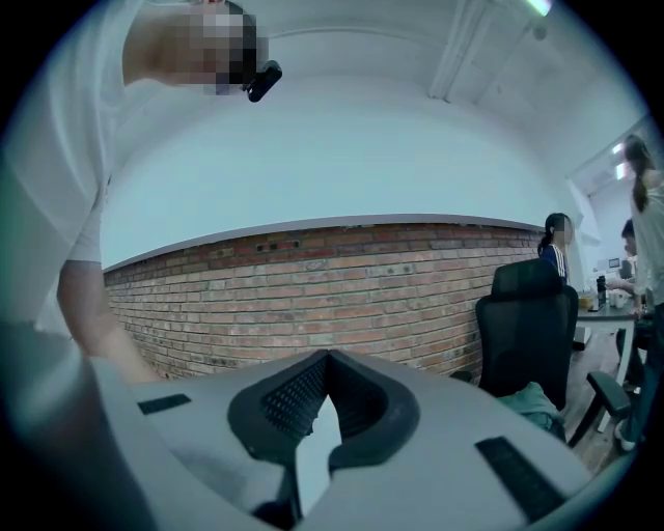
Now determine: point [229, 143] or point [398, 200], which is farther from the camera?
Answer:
point [229, 143]
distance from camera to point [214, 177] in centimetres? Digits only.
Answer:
68.7
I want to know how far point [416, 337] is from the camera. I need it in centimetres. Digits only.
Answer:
64.2
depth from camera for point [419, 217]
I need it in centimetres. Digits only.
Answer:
64.2
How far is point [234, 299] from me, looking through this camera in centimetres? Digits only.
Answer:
69.4
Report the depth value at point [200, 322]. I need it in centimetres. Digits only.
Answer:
67.1
